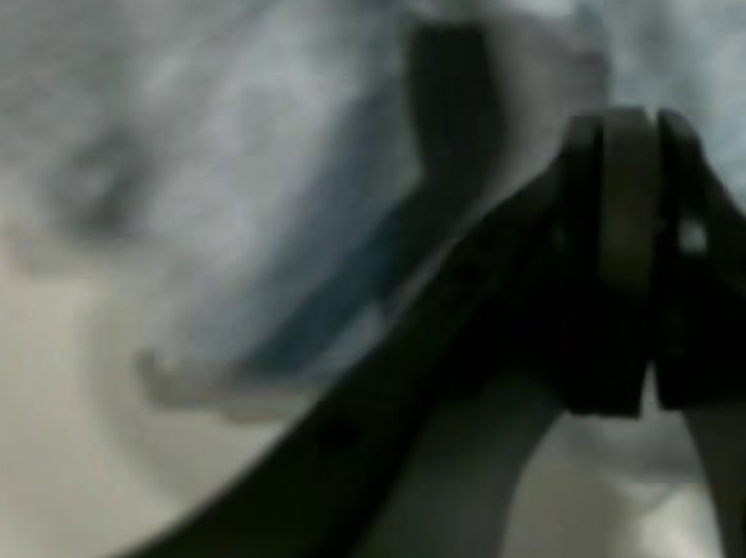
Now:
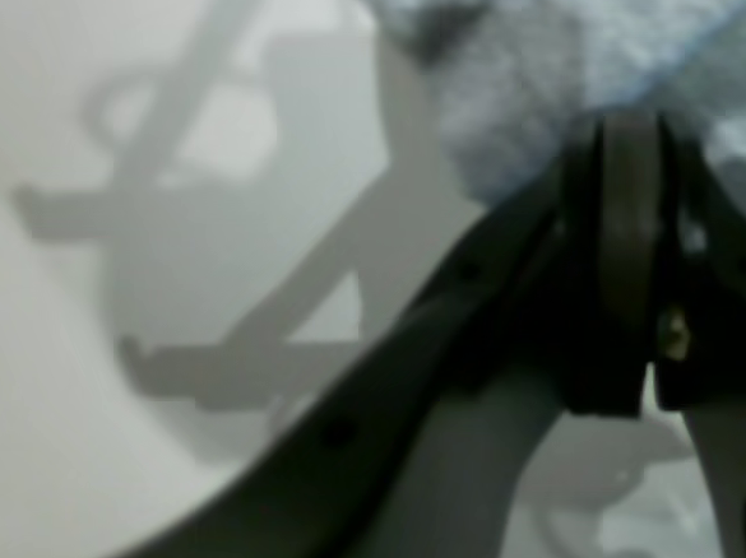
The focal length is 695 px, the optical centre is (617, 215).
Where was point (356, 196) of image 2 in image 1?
[66, 389]
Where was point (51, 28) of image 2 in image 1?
out of view
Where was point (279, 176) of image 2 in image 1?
out of view
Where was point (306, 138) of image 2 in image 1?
out of view
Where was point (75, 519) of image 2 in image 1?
out of view
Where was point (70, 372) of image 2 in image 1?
out of view
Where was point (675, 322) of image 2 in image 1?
on the gripper
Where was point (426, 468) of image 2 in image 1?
on the gripper
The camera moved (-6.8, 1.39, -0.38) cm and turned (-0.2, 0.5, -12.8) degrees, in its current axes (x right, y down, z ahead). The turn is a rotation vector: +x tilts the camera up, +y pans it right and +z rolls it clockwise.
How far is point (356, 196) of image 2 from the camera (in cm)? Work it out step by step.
In image 1: (66, 389)
Lens distortion: small
Without the rotation = (66, 389) rotated by (0.2, -0.5, 12.8) degrees = (32, 260)
Parallax in x = 32 - 356 = -324 px
Pixels from centre = 32 - 617 = -585 px
Depth = (focal length * move right - pixels from centre * move ahead) / parallax = (695 * (-6.8) - (-585) * (-0.38)) / (-324) = (-4726 - 222.3) / (-324) = -4948.3 / (-324) = 15.3 cm
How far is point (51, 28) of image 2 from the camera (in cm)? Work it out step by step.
In image 1: out of view, so can't triangulate
Depth by eye ≈ 13.6 cm
